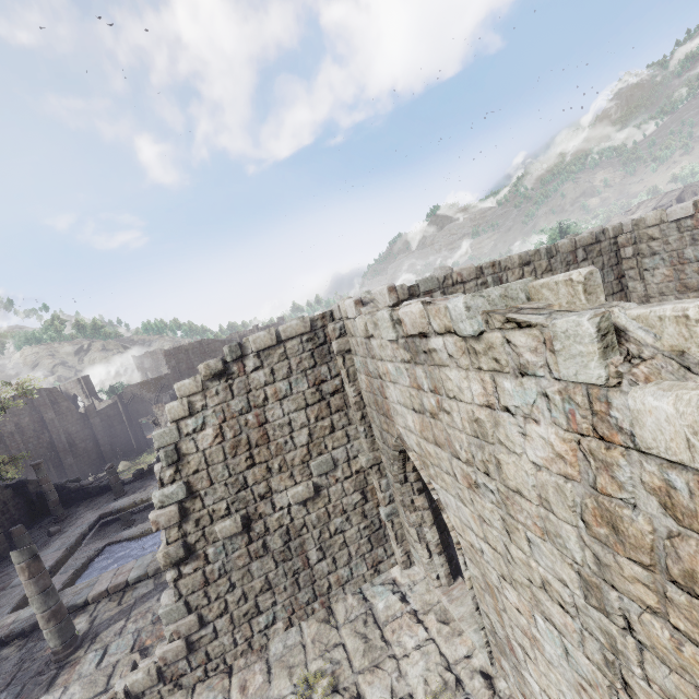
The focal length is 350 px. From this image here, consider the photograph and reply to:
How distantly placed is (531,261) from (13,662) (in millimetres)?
19103

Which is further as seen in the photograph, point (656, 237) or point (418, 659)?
point (656, 237)

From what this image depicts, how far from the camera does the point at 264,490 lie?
821 cm

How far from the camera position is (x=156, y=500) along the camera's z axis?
24.8 feet

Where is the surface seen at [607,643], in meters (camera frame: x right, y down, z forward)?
(2.24, 2.55, 3.03)

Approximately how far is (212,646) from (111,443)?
51.0m

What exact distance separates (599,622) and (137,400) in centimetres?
6037

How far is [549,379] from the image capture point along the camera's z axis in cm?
270

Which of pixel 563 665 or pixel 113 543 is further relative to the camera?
pixel 113 543

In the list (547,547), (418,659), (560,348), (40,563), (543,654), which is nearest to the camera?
(560,348)

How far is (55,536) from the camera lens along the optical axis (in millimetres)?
19438

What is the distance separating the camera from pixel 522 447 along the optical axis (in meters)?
3.23

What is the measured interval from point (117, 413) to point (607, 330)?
2390 inches

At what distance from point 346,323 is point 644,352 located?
19.7 ft

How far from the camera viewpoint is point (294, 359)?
26.9ft

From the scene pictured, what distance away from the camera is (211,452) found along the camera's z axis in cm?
785

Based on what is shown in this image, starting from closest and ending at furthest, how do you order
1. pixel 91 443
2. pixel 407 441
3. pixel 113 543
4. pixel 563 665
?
1. pixel 563 665
2. pixel 407 441
3. pixel 113 543
4. pixel 91 443

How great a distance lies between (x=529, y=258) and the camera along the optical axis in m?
9.91

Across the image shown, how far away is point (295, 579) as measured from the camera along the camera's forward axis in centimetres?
845

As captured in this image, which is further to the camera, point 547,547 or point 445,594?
point 445,594

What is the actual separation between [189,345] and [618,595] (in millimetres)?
59133

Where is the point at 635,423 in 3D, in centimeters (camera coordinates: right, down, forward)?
(169, 44, 206)

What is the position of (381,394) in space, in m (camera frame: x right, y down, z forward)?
(0.63, 0.89, 6.88)
